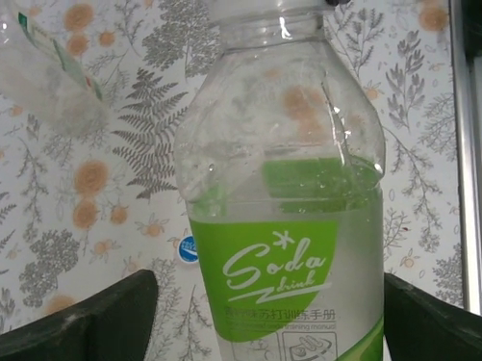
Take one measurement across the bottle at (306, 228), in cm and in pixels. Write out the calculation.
Real span: about 5.3 cm
Edge pixels: (191, 228), (382, 228)
Span in pixels = 382 - 191 = 191 px
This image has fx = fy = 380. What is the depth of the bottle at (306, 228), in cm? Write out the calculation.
Depth = focal length * real span / span in pixels = 380 * 5.3 / 191 = 10.5 cm
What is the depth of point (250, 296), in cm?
10.4
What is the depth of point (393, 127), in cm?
36.3
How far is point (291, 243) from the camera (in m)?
0.096
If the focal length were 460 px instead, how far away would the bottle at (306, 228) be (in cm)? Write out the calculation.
Depth = focal length * real span / span in pixels = 460 * 5.3 / 191 = 12.8 cm
